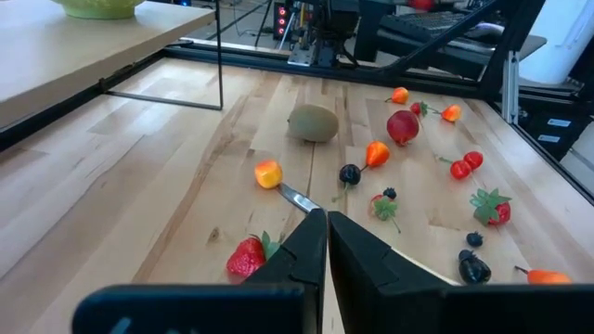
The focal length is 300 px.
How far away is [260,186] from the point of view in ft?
1.132

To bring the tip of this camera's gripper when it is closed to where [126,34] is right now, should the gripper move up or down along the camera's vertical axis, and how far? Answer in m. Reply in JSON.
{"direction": "up", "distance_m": 0.140}

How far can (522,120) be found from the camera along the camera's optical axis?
68.0 centimetres

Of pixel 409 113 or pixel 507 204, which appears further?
pixel 409 113

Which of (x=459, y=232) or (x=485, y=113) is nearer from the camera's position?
(x=459, y=232)

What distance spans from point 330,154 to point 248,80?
0.969ft

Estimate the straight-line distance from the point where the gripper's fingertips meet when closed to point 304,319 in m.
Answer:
0.073

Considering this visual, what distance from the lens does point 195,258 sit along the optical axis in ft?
0.843

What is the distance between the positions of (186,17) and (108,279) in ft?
0.951

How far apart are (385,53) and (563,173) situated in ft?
1.841

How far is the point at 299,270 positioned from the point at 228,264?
0.199 m

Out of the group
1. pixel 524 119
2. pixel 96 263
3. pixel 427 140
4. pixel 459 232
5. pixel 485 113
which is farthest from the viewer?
pixel 524 119

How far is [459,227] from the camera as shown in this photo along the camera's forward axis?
0.323 metres

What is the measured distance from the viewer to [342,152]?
42.4 cm

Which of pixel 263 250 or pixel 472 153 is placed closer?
pixel 263 250

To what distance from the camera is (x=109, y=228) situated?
27.3 cm

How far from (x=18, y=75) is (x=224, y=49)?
1.904ft

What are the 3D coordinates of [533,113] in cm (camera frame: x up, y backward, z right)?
(12.8, -67.4, 53.0)

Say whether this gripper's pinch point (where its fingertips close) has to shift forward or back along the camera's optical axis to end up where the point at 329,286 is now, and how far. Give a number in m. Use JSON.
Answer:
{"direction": "forward", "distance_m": 0.140}

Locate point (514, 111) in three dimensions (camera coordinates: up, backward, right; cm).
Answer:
(11.6, -59.1, 42.7)

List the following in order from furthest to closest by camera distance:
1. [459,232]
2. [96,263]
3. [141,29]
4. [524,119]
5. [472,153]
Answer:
[524,119]
[472,153]
[459,232]
[141,29]
[96,263]

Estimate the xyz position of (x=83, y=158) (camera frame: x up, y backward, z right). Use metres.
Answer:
(0.014, -0.352, -0.255)

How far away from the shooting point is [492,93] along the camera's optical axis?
2.159 feet

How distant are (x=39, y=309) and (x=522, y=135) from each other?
0.691 metres

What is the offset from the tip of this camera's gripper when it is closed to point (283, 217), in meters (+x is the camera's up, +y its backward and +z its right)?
(-0.030, -0.199, -0.027)

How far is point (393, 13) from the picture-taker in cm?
84.6

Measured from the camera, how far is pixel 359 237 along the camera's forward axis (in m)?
0.081
